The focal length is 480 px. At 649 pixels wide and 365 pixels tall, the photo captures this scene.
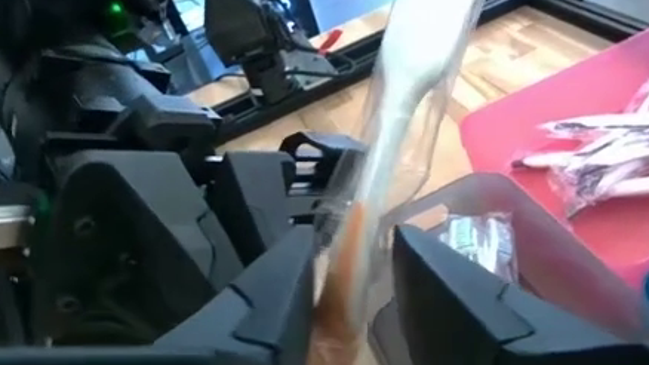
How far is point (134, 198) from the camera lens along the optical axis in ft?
0.370

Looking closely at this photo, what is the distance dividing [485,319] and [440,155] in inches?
17.22

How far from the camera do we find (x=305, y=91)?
622 millimetres

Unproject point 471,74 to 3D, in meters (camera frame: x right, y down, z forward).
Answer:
(0.174, -0.127, 0.570)

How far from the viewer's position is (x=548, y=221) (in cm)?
30.3

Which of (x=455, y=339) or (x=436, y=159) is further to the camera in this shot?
(x=436, y=159)

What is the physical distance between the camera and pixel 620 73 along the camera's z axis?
435mm

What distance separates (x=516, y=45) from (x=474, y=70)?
0.066 metres

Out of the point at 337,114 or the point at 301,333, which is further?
the point at 337,114

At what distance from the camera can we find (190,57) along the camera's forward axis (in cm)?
254.4

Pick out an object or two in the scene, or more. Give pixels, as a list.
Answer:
- wrapped toothbrush (417, 113)

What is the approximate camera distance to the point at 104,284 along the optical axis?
128mm

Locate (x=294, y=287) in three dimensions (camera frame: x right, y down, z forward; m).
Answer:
(-0.005, 0.016, 0.076)

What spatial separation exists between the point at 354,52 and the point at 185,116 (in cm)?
54.4

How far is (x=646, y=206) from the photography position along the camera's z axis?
1.215ft

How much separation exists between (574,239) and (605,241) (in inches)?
3.95

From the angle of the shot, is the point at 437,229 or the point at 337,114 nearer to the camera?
the point at 437,229

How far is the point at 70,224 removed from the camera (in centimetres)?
11.6
